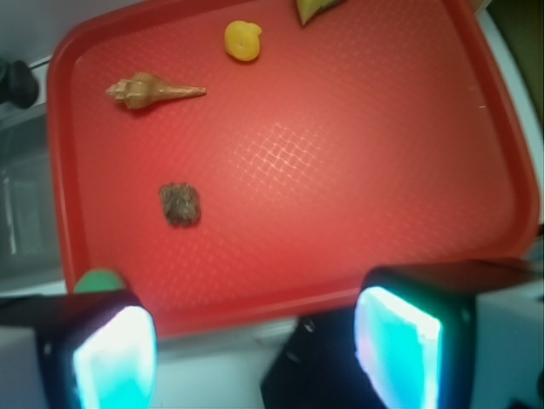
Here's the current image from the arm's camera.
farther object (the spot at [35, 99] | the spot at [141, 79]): The spot at [35, 99]
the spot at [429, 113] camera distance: 0.233 m
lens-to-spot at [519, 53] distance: 0.232 m
